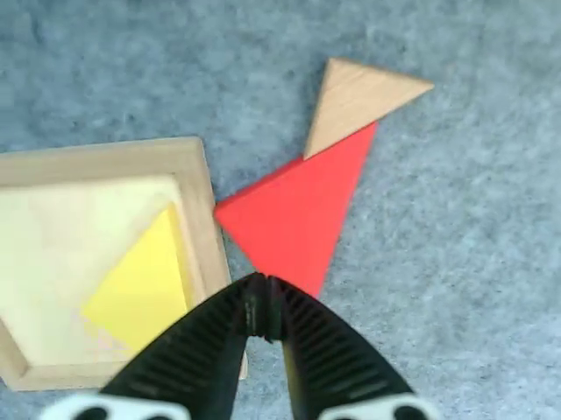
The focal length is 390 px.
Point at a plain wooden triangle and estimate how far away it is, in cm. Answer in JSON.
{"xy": [358, 98], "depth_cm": 13.0}
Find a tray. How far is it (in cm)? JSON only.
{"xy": [199, 179], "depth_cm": 14.4}
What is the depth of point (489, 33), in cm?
12.7
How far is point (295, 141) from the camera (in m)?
0.145
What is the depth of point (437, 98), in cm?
13.7
